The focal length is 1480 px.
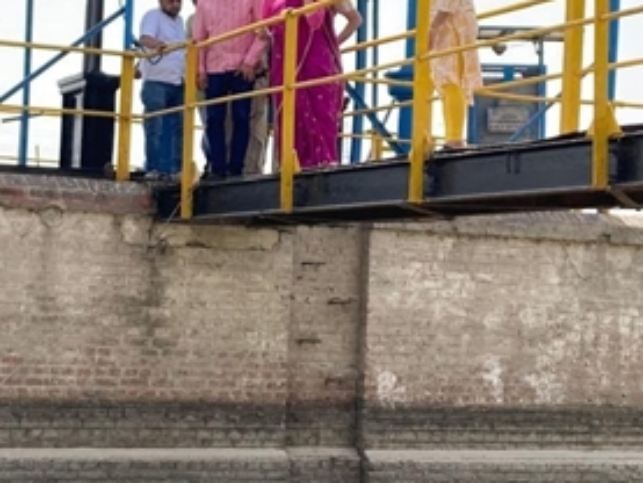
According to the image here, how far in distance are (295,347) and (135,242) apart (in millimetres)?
1513

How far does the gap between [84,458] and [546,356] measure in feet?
13.2

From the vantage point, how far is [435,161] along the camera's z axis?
8467mm

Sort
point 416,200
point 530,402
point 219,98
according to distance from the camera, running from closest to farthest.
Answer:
point 416,200 < point 219,98 < point 530,402

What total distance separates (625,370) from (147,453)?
171 inches

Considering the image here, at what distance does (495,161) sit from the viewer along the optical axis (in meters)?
8.02

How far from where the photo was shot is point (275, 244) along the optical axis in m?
11.2

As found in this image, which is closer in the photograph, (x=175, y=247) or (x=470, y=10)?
(x=470, y=10)

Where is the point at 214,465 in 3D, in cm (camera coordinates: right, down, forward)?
(-77, 162, 1076)

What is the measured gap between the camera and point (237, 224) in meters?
10.9

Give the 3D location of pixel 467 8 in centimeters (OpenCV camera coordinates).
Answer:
(83, -134, 860)

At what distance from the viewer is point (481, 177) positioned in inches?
318

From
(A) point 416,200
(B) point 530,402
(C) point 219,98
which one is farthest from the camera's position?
(B) point 530,402

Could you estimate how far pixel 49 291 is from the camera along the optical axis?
10.4 metres

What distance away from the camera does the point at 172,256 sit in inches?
427

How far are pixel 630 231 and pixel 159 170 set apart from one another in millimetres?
4078

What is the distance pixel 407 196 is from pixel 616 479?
4.85 metres

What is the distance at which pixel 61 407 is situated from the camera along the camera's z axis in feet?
34.0

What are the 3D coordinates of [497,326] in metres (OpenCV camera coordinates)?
(1.40, 0.67, 12.02)

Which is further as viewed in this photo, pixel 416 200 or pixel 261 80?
pixel 261 80

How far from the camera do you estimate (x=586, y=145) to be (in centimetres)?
744

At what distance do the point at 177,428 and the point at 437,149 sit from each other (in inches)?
129
